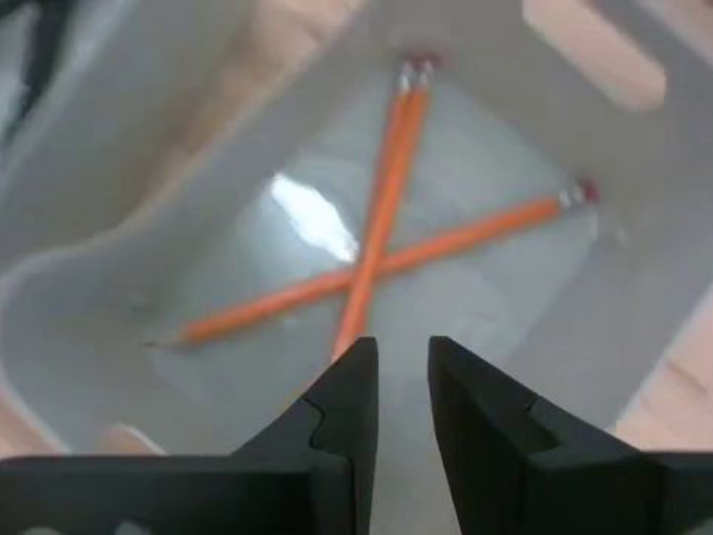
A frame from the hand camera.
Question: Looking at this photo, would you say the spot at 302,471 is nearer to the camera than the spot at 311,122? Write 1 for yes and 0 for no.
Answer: 1

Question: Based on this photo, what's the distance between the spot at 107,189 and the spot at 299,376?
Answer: Somewhere around 100 millimeters.

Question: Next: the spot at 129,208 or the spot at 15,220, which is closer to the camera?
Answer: The spot at 15,220 is closer.

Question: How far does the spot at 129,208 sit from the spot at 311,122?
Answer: Around 84 millimeters.

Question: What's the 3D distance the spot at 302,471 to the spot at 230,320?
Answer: Looks like 159 millimeters.

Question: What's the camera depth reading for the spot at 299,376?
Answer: Somewhere near 192 millimeters.

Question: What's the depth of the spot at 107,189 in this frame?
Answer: 173 millimeters or so.

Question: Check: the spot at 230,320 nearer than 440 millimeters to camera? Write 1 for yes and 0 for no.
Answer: 1

